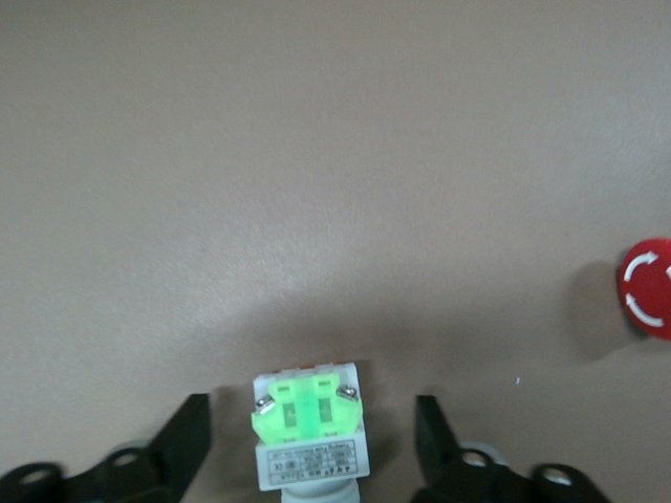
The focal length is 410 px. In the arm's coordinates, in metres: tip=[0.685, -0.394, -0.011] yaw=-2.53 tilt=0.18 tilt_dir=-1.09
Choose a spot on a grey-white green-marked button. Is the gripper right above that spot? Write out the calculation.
Grey-white green-marked button: pixel (308, 425)
Where the gripper would land: (313, 409)
Error right in the image ≈ 0.000 m
Error up in the image ≈ 0.003 m
Image right, in the arm's axes = (cos(yaw), sin(yaw)) = (cos(-2.53), sin(-2.53)) = (-0.819, -0.574)
Image up, in the arm's axes = (-sin(yaw), cos(yaw)) = (0.574, -0.819)
Move = error right × image right + error up × image up = 0.000 × (-0.819, -0.574) + 0.003 × (0.574, -0.819) = (0.002, -0.002) m
Goal = tip + move = (0.685, -0.394) + (0.002, -0.002) = (0.687, -0.396) m
Length of the move = √(0.002² + (-0.002)²) = 0.003 m
Lined up (within 0.02 m)? 0.003 < 0.02, so yes
